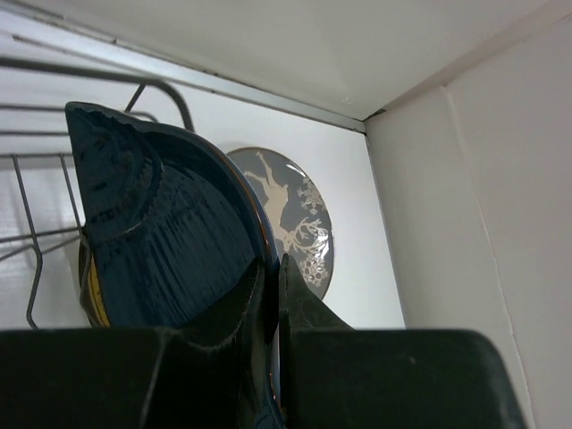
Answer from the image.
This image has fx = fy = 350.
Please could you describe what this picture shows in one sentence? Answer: A black gripper is at a dark blue ribbed plate beside a metal wire rack, with a grey plate decorated with a pale figure lying on the white surface behind it.
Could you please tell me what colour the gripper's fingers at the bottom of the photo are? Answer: Black
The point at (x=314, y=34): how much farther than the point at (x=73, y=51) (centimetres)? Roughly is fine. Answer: It's 11 centimetres farther away.
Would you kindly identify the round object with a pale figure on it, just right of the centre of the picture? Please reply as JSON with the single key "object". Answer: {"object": "plate"}
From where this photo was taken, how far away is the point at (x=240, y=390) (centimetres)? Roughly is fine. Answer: 6 centimetres from the camera.
